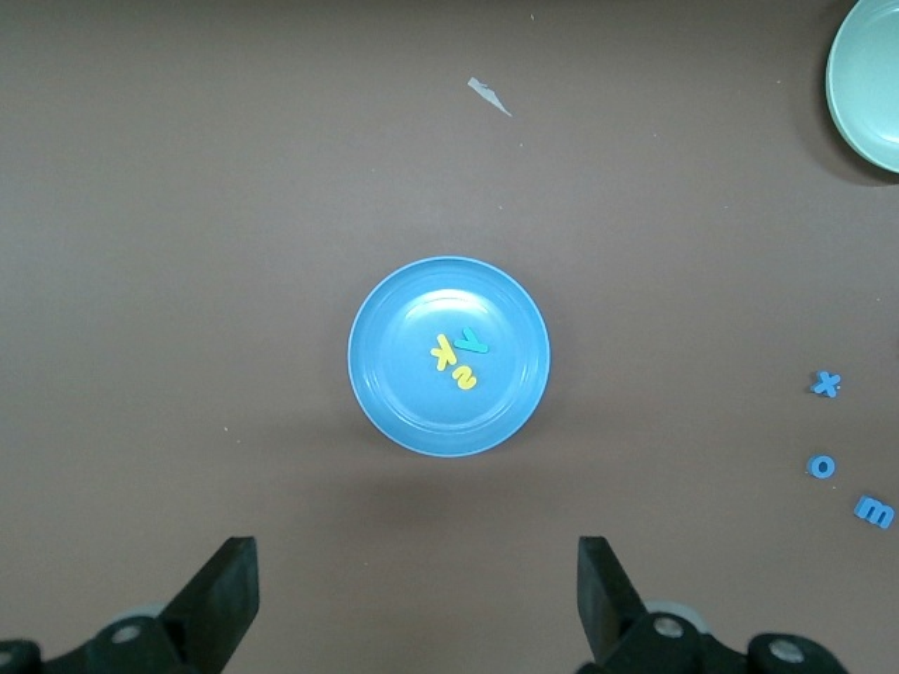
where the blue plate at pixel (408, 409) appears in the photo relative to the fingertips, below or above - Above.
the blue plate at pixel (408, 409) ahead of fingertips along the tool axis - 385 mm.
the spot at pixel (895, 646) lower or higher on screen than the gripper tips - Lower.
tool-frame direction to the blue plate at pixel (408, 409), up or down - Down.
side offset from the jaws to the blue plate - Left: 37 mm.
